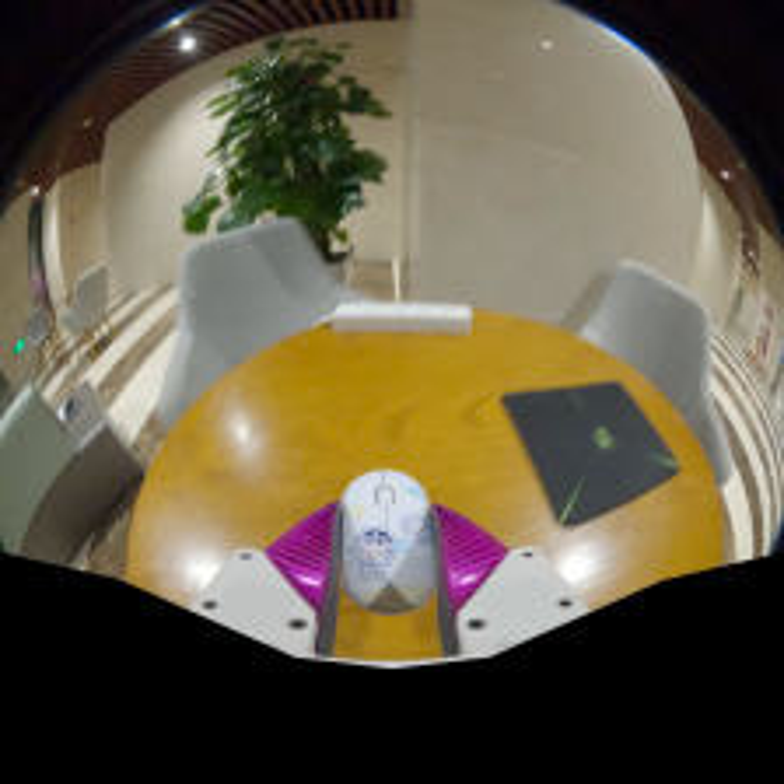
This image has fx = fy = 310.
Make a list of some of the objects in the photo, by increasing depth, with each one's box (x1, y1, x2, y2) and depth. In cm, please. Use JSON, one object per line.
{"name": "black mouse pad", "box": [500, 382, 679, 525], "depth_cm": 31.4}
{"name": "white rectangular box", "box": [332, 301, 472, 332], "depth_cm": 51.7}
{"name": "gray chair", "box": [158, 217, 368, 427], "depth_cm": 93.6}

